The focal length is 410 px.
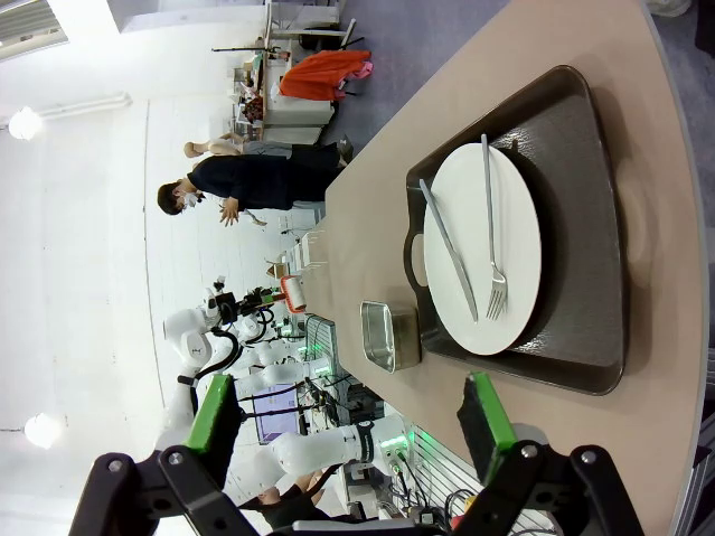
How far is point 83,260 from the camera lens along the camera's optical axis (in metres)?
3.495

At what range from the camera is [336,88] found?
133.46 inches

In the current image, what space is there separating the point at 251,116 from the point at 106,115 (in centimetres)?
166.5

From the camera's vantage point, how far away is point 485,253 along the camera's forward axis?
0.478m

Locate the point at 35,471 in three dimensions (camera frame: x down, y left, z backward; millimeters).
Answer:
(2312, 3710, -3146)

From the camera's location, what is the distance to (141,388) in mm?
3656

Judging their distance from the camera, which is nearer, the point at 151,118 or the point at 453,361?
the point at 453,361

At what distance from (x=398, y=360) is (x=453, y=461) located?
16.18 inches

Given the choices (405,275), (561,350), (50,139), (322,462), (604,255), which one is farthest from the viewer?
(50,139)

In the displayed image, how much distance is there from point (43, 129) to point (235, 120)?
7.411 feet

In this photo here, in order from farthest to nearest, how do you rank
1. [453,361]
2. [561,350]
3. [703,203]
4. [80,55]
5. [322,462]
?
[80,55], [322,462], [453,361], [561,350], [703,203]

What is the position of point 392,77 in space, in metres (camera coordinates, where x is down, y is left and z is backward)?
(-1.398, -0.253, -2.755)

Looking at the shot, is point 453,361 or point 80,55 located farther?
point 80,55

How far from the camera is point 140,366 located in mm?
3664

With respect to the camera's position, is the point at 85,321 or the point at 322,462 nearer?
the point at 322,462

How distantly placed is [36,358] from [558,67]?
479.8cm

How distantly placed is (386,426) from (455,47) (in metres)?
1.874

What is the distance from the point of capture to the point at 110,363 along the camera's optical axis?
3556 mm

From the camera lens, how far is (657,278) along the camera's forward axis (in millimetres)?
261

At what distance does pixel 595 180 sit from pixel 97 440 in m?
4.761

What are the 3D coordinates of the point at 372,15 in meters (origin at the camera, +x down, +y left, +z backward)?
(-2.160, -0.122, -3.003)

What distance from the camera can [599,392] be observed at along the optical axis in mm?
290

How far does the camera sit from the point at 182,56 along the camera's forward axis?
11.367 ft
